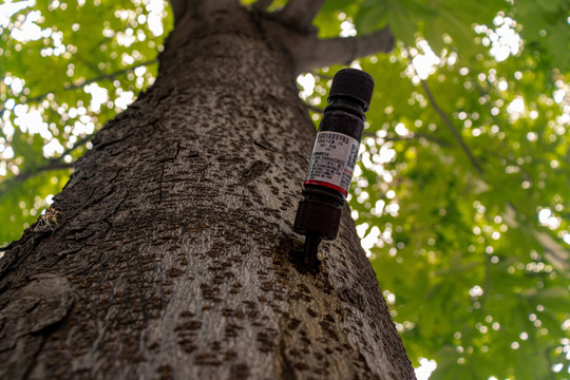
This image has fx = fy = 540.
Operator: Longest visible extent of the black bottle cap at 353,86, in cm?
Robot: 2.6
Operator: Longest visible extent of the black plastic bottle, in cm?
Robot: 11.9
Operator: What's the distance to the black bottle cap at 353,86 from the camera position, in cm?
Robot: 33.0
Operator: width of the black plastic bottle, in cm?
Robot: 2.6
Operator: What is the depth value of the black plastic bottle, in cm?
Robot: 31.8
